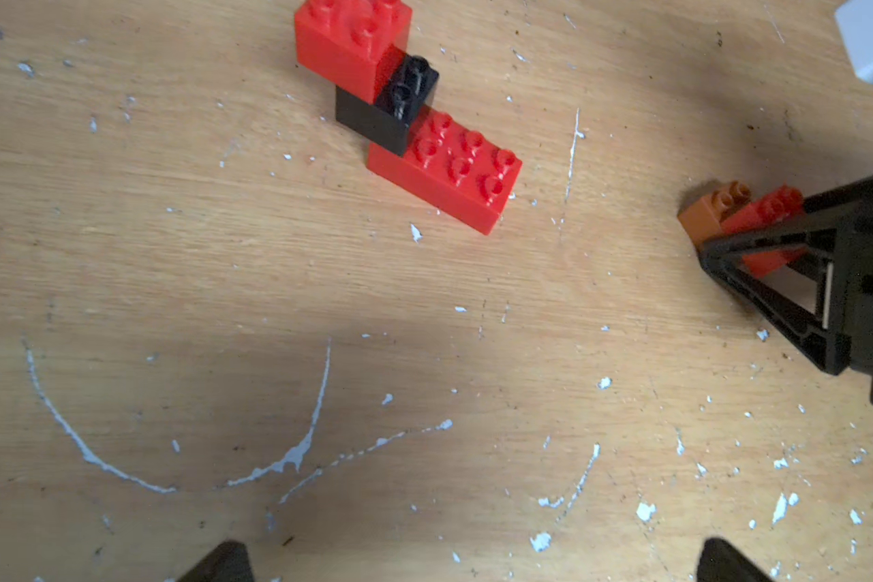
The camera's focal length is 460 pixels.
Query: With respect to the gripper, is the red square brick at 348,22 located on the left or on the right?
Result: Left
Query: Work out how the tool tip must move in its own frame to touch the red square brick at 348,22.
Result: Left 4 cm, up 10 cm, forward 13 cm
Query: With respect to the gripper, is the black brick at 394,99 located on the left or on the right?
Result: Left
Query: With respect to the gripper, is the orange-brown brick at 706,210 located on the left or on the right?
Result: Right
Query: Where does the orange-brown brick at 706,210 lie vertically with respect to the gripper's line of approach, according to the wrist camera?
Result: Up 2 cm
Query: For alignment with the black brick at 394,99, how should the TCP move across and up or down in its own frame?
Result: Left 3 cm, up 7 cm
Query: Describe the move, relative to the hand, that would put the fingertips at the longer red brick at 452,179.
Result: Left 0 cm, up 4 cm, forward 14 cm
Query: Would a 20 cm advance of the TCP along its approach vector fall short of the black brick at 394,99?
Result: No
